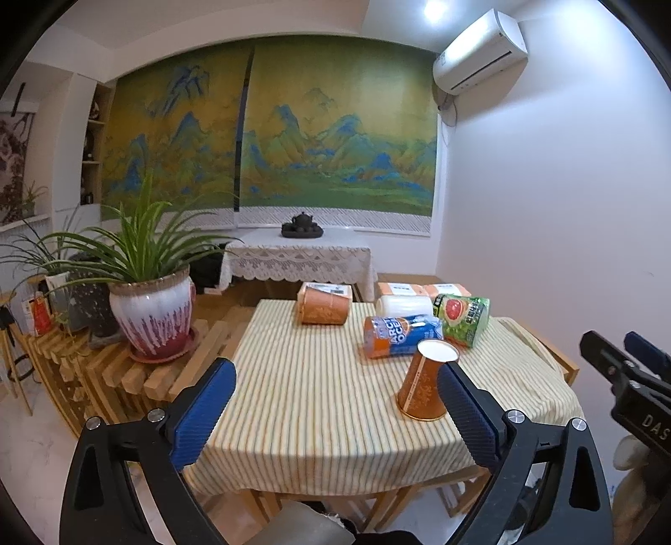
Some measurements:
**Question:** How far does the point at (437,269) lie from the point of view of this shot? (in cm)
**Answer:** The camera is 199.8 cm from the point at (437,269).

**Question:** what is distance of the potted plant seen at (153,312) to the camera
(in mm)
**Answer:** It's about 312 mm away.

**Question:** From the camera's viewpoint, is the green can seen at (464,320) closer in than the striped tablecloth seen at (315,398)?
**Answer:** No.

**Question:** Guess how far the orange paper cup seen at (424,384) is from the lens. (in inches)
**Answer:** I'd estimate 10.6 in.

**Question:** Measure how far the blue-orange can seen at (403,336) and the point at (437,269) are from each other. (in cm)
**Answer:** 177.8 cm or so.

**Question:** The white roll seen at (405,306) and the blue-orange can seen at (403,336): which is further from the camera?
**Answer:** The white roll is the more distant one.

